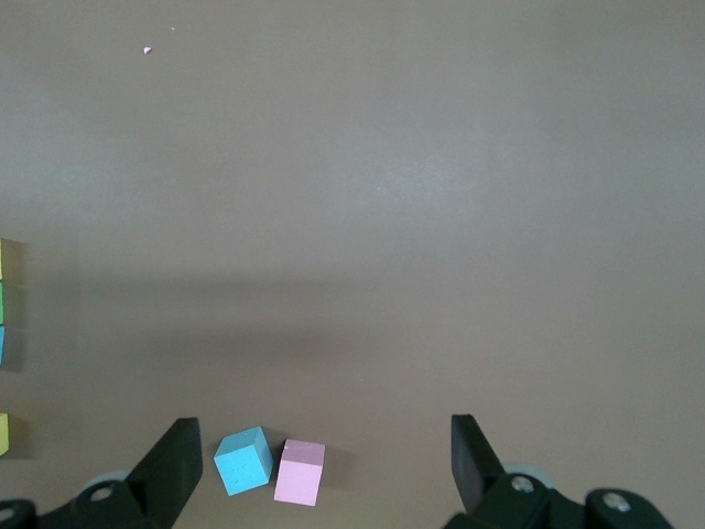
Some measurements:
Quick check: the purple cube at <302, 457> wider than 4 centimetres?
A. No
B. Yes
B

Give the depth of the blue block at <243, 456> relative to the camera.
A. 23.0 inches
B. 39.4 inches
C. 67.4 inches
A

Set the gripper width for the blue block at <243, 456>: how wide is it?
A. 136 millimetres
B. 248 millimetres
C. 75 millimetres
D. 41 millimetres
C

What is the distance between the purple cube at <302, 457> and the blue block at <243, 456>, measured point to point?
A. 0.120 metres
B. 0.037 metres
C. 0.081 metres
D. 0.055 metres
C

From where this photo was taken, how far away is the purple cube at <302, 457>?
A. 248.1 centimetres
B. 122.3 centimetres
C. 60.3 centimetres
C

